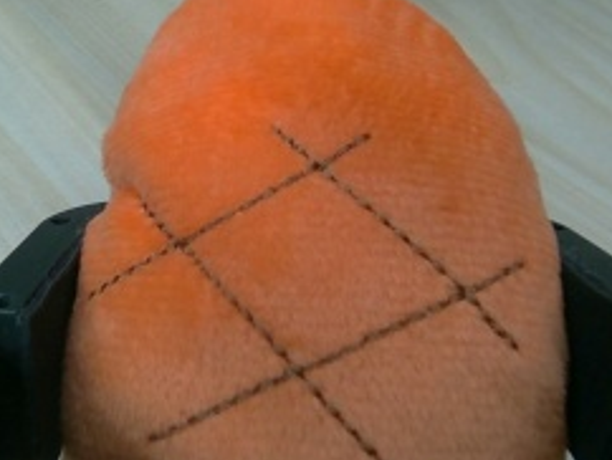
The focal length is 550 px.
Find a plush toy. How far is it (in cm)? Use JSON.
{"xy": [314, 271], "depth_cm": 6.2}
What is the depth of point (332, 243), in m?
0.063
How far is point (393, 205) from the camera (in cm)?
6.4
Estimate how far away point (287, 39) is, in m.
0.072
